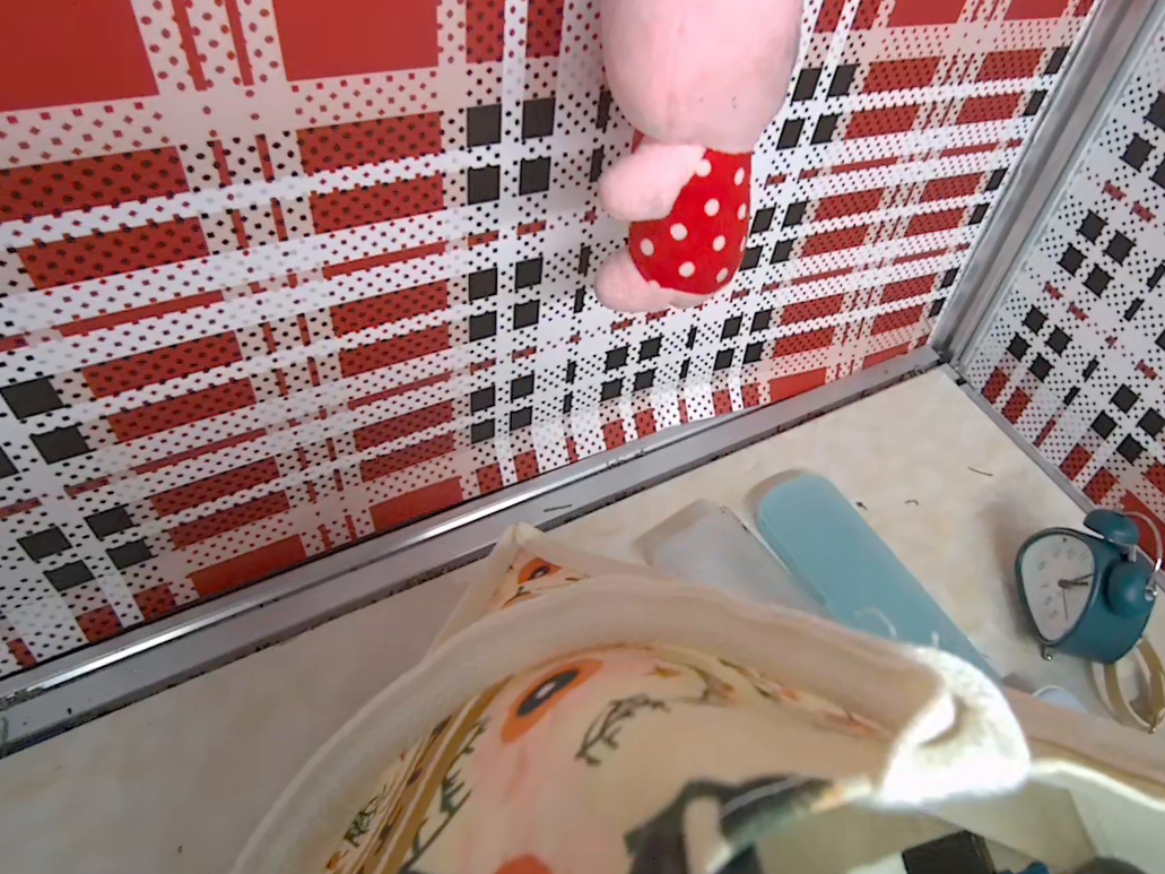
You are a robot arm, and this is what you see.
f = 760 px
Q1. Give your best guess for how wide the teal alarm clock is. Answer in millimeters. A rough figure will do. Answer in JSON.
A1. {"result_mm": 90}

